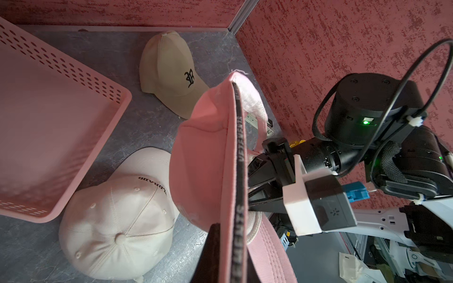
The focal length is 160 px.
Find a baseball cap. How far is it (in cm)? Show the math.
Position in the image: (170, 79)
Edges: (157, 96), (189, 49)
Size in the image = √((189 - 157)² + (96 - 49)²) = 57 px
Physical size ≈ 16.0 cm
Depth = focal length · physical size / size in the image = 160 · 16.0 / 57 = 44.9 cm
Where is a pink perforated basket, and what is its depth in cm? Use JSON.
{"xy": [63, 106], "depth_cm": 34.0}
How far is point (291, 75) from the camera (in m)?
0.693
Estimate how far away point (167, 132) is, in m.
0.457
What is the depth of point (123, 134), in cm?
39.4
